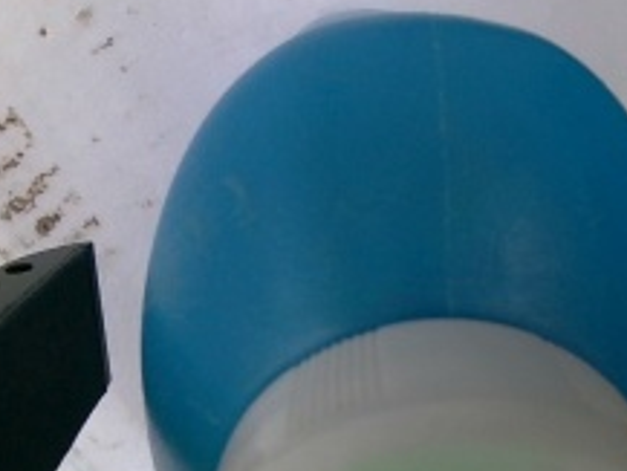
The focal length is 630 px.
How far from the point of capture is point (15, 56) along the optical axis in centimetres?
21.5

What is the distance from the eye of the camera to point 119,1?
0.21 m

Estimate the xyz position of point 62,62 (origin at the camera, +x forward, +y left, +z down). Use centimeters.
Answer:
(21.5, 8.4, -5.8)

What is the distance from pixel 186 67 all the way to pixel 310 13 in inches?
1.79

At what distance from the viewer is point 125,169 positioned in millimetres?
225

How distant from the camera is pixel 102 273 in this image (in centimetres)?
23.6

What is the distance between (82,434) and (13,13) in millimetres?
159

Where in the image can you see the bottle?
(417,223)

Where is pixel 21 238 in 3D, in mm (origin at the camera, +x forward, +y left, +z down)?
(233, 107, 1)

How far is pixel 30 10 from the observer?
8.30 inches

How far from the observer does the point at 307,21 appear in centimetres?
20.9

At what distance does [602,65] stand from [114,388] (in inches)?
8.44

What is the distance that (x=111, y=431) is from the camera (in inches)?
9.97

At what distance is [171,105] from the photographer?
218 millimetres
